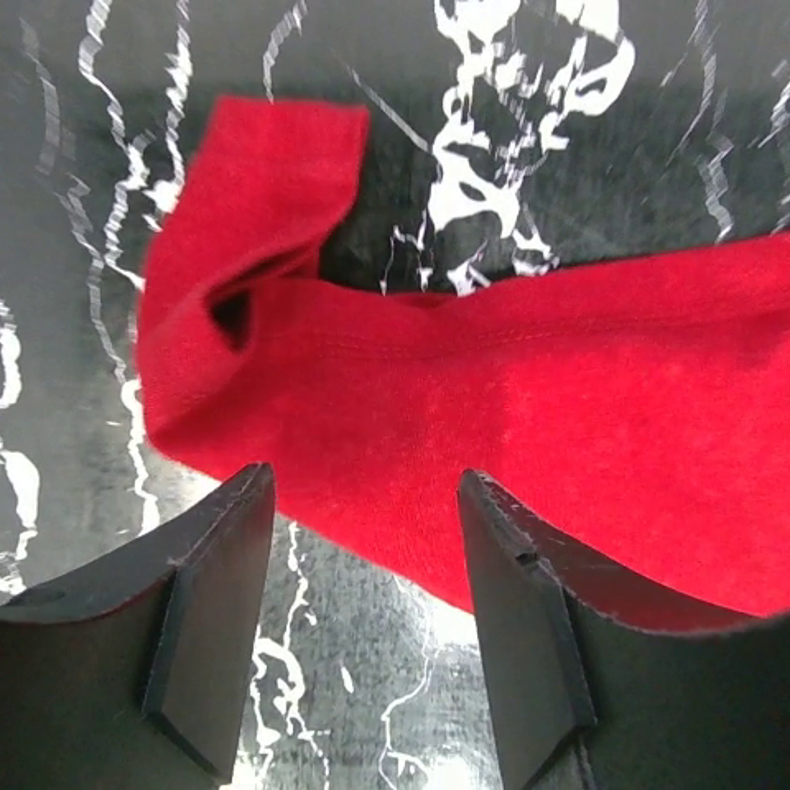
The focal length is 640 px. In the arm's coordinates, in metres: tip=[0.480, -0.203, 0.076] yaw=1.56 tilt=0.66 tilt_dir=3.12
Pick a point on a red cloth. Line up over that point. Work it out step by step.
Red cloth: at (688, 407)
Where the gripper would land: (366, 441)
Gap right in the picture: about 0.095 m
Gap up in the picture: about 0.010 m
Picture right, in the arm's axes = (cos(yaw), sin(yaw)) = (cos(1.56), sin(1.56)) = (0.011, 1.000)
Picture up, in the arm's axes = (-sin(yaw), cos(yaw)) = (-1.000, 0.011)
Move = gap right * picture right + gap up * picture up = 0.095 * (0.011, 1.000) + 0.010 * (-1.000, 0.011) = (-0.009, 0.095) m
New position = tip + move = (0.480, -0.203) + (-0.009, 0.095) = (0.471, -0.108) m
Distance to move = sqrt((-0.009)^2 + 0.095^2) = 0.095 m
Already lined up (within 0.02 m)? 0.095 >= 0.02, so no
